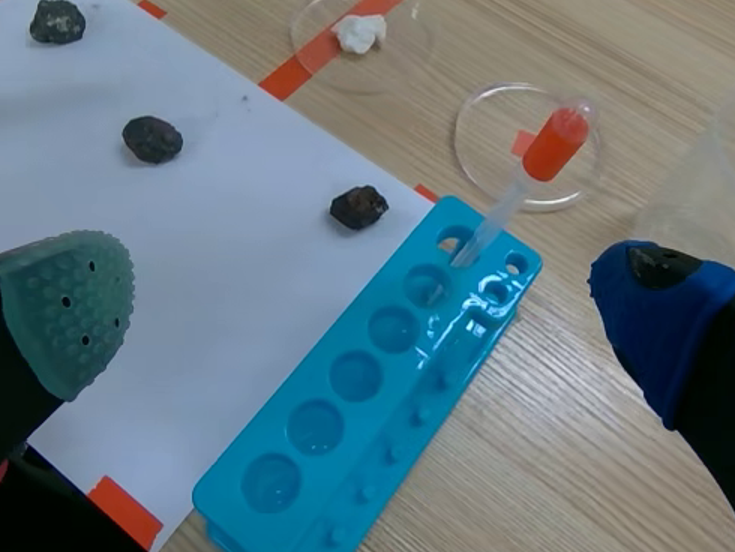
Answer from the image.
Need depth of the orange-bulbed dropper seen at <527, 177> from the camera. 17.5 cm.
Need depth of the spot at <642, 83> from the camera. 36.9 cm.
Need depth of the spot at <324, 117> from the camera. 34.4 cm.
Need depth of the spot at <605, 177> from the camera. 33.6 cm.
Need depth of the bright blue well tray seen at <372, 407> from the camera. 20.5 cm.
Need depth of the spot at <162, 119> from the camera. 33.7 cm.
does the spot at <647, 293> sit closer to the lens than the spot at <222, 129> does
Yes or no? Yes.
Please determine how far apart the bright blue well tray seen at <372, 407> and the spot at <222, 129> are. 20.1 cm.
